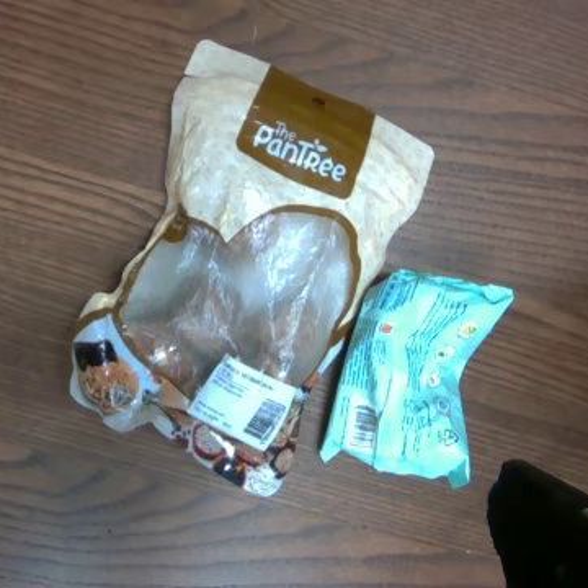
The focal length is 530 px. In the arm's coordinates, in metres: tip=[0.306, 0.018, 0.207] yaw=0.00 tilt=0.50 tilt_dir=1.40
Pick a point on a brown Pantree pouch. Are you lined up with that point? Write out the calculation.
Brown Pantree pouch: pixel (206, 343)
Where the gripper would land: (199, 373)
Error right in the picture ≈ 0.004 m
Error up in the picture ≈ 0.016 m
Picture right, in the arm's axes = (cos(yaw), sin(yaw)) = (cos(0.00), sin(0.00)) = (1.000, 0.000)
Picture up, in the arm's axes = (-sin(yaw), cos(yaw)) = (0.000, 1.000)
Move = error right * picture right + error up * picture up = 0.004 * (1.000, 0.000) + 0.016 * (0.000, 1.000) = (0.004, 0.016) m
Target = tip + move = (0.306, 0.018) + (0.004, 0.016) = (0.310, 0.034) m
Distance to move = sqrt(0.004^2 + 0.016^2) = 0.016 m
Lined up (within 0.02 m)? 0.016 < 0.02, so yes
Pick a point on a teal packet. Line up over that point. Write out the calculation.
Teal packet: pixel (432, 316)
Where the gripper would land: (199, 373)
Error right in the picture ≈ 0.125 m
Error up in the picture ≈ 0.031 m
Picture right, in the arm's axes = (cos(yaw), sin(yaw)) = (cos(0.00), sin(0.00)) = (1.000, 0.000)
Picture up, in the arm's axes = (-sin(yaw), cos(yaw)) = (0.000, 1.000)
Move = error right * picture right + error up * picture up = 0.125 * (1.000, 0.000) + 0.031 * (0.000, 1.000) = (0.125, 0.031) m
Target = tip + move = (0.306, 0.018) + (0.125, 0.031) = (0.431, 0.049) m
Distance to move = sqrt(0.125^2 + 0.031^2) = 0.129 m
Lined up to begin with (within 0.02 m)? 0.129 >= 0.02, so no
